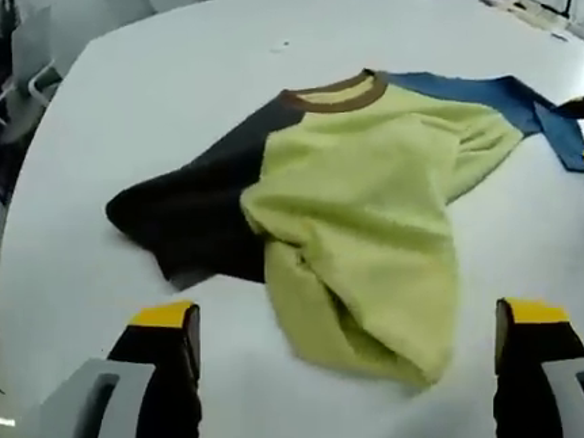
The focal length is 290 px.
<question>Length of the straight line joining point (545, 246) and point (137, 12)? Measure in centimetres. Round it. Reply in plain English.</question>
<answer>Just about 212 centimeters.</answer>
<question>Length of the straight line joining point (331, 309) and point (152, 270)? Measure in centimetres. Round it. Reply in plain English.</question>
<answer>Just about 14 centimeters.</answer>
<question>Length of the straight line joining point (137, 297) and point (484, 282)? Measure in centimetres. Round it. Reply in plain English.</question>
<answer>Just about 25 centimeters.</answer>
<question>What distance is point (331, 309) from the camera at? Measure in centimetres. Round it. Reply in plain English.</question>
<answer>About 15 centimeters from the camera.</answer>
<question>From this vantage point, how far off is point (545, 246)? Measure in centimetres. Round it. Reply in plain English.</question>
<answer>The depth is 17 centimeters.</answer>
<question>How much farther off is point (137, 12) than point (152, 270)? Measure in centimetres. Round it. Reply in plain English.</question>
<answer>Point (137, 12) sits 109 centimeters further back.</answer>
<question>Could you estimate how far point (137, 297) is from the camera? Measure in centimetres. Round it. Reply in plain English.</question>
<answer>That's 19 centimeters.</answer>
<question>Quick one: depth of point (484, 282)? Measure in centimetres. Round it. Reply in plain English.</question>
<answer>The depth is 17 centimeters.</answer>
